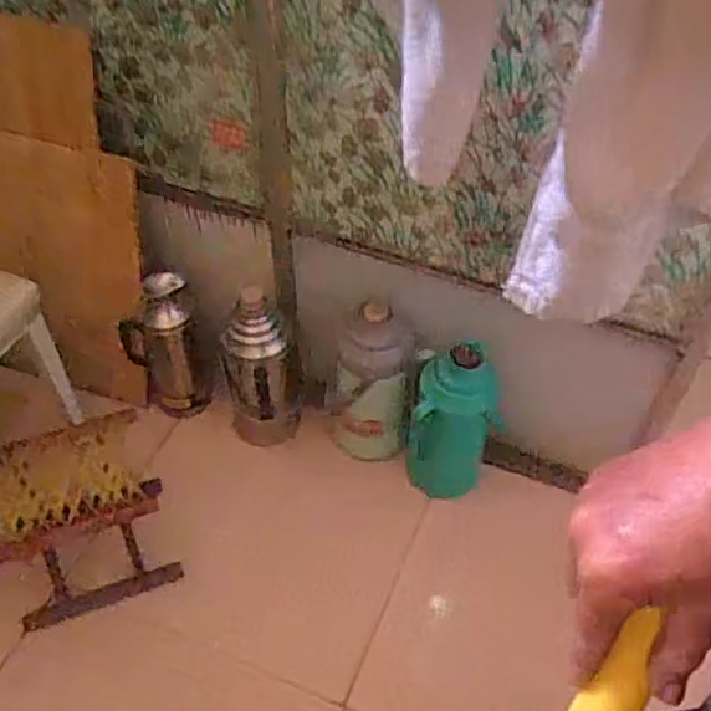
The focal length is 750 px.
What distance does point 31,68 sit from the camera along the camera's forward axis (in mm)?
1297

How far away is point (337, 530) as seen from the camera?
5.355 ft

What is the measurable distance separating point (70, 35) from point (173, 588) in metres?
0.993

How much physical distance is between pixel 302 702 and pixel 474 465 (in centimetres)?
57.0

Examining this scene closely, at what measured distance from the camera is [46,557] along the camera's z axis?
129.2cm

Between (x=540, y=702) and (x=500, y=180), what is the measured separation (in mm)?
1178

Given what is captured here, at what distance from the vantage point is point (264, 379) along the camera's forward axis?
1497 mm

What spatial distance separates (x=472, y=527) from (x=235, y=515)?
0.520 metres

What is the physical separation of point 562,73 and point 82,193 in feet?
2.801

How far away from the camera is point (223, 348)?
1497 millimetres

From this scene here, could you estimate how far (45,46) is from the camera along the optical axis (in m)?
1.269

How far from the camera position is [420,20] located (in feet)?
1.457

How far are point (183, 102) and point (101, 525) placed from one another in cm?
74.6

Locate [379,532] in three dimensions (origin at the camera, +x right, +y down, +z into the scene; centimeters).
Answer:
(5.3, 39.0, 166.1)

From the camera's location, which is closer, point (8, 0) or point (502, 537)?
point (8, 0)

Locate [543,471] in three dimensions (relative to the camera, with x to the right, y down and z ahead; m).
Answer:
(0.402, 0.248, 1.608)

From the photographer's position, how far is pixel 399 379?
1.514 metres

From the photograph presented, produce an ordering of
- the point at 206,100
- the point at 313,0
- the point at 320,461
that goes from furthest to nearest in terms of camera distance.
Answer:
1. the point at 320,461
2. the point at 206,100
3. the point at 313,0

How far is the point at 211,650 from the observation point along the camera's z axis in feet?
4.565

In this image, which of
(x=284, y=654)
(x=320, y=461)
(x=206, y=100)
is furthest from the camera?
(x=320, y=461)

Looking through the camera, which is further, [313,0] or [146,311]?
[146,311]

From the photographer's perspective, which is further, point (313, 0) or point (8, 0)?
point (8, 0)

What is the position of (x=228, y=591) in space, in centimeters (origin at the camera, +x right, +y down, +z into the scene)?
(-25.0, 46.3, 148.2)
